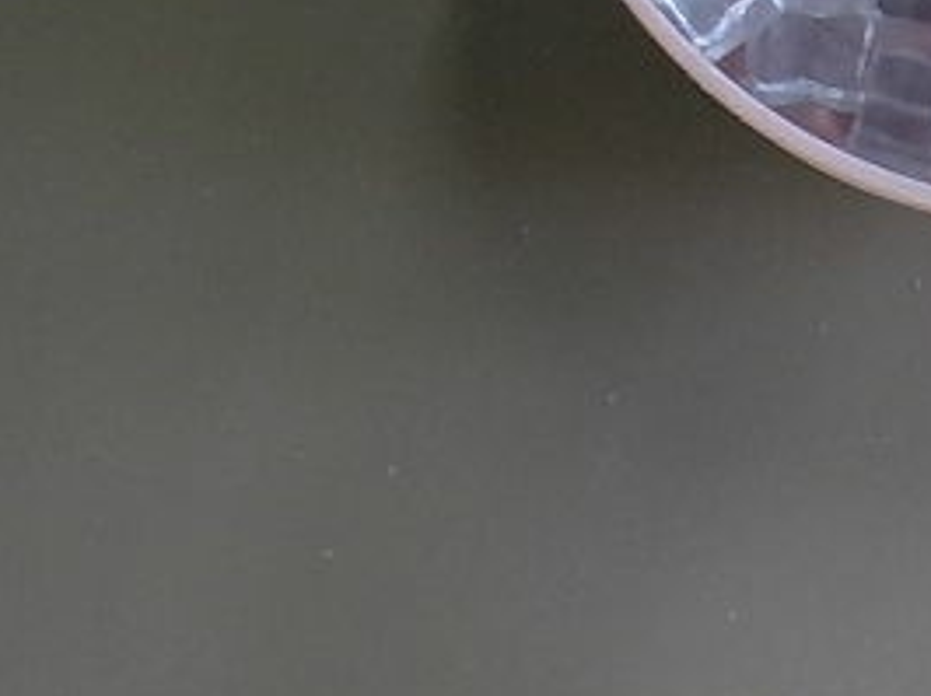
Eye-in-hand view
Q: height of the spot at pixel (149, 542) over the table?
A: 0.0 cm
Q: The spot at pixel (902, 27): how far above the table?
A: 5.2 cm
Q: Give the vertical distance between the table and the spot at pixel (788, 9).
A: 5.7 cm
